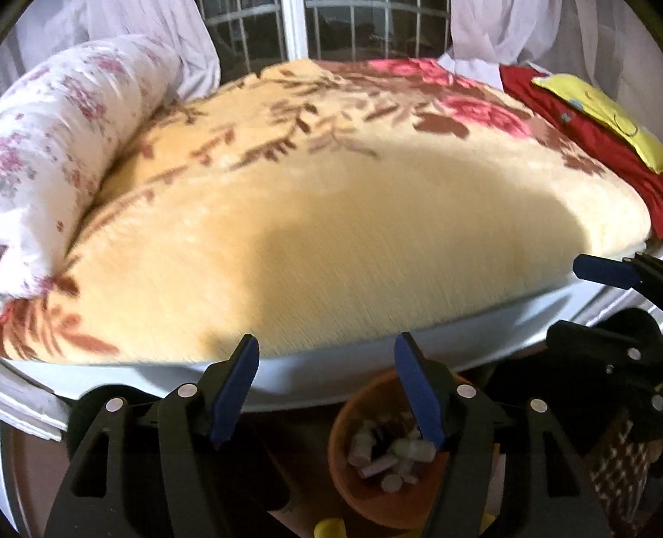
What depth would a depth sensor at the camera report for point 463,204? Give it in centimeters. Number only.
18.0
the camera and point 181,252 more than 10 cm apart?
yes
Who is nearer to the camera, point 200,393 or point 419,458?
point 200,393
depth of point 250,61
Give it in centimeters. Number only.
60.9
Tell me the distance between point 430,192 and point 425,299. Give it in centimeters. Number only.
8.4
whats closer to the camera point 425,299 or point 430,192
point 425,299
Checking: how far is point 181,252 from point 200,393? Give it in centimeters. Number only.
12.4
